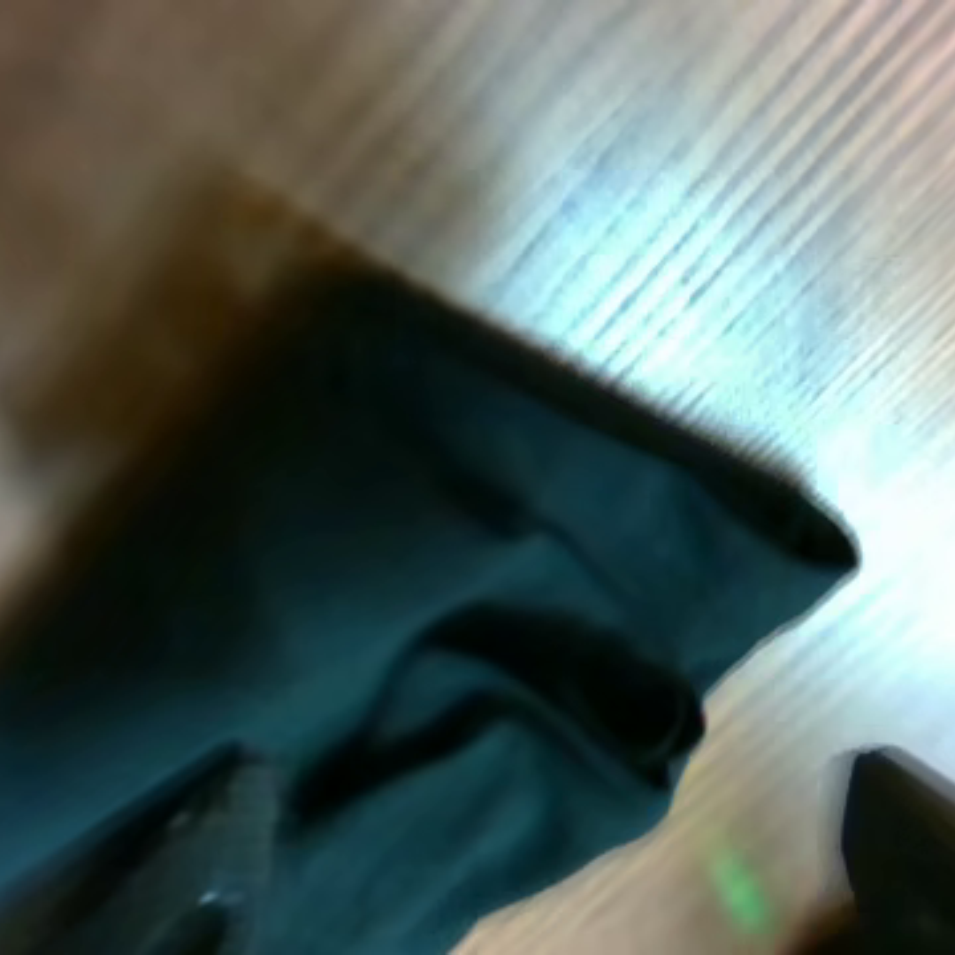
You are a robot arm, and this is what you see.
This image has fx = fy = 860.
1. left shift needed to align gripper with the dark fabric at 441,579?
yes
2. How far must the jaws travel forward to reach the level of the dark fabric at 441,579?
About 0.048m along the axis.
